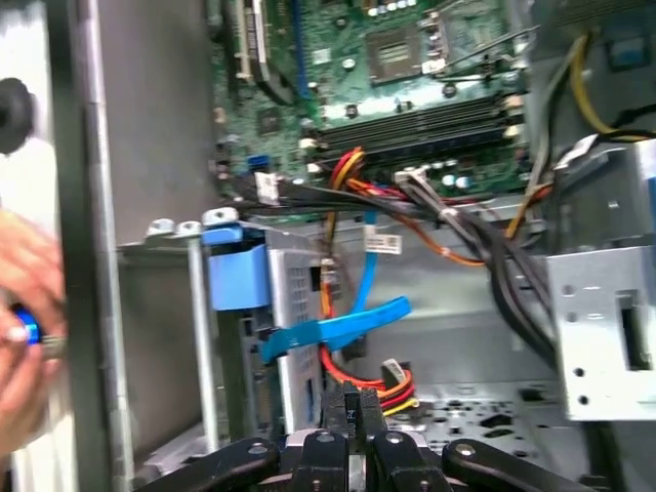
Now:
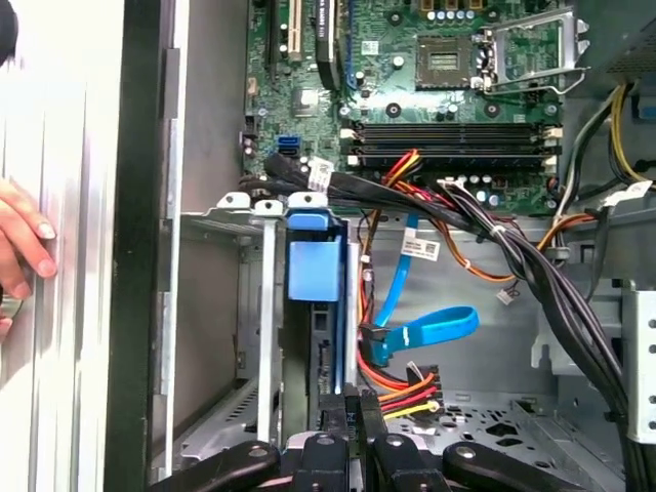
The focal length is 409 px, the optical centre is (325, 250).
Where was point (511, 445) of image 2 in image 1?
[500, 436]
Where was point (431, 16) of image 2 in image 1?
[372, 13]
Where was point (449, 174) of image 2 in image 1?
[410, 164]
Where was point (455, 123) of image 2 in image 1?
[412, 112]
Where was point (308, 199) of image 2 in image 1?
[220, 215]
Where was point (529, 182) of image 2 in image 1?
[499, 158]
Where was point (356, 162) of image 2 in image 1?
[317, 169]
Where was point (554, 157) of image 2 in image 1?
[515, 127]
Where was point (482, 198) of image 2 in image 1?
[449, 182]
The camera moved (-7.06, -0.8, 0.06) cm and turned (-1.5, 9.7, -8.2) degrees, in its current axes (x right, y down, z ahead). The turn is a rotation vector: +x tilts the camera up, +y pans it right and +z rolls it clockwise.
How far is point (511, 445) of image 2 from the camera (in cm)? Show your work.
In image 1: (500, 436)
Lens distortion: small
Corrected for the turn = (500, 436) rotated by (1.5, -9.7, 8.2) degrees = (396, 431)
Parallax in x = 396 − 511 = -115 px
Pixels from centre = 396 − 325 = 71 px
Depth = (focal length × move right − pixels from centre × move ahead) ÷ parallax = (409 × (-7.06) − 71 × 0.06) ÷ (-115) = (-2887.54 − 4.26) ÷ (-115) = -2891.8 ÷ (-115) = 25.1 cm
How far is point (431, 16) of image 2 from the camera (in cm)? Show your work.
In image 1: (372, 13)
Lens distortion: small
Corrected for the turn = (372, 13) rotated by (1.5, -9.7, 8.2) degrees = (337, 6)
Parallax in x = 337 − 431 = -94 px
Pixels from centre = 337 − 325 = 12 px
Depth = (focal length × move right − pixels from centre × move ahead) ÷ parallax = (409 × (-7.06) − 12 × 0.06) ÷ (-94) = (-2887.54 − 0.72) ÷ (-94) = -2888.26 ÷ (-94) = 30.7 cm
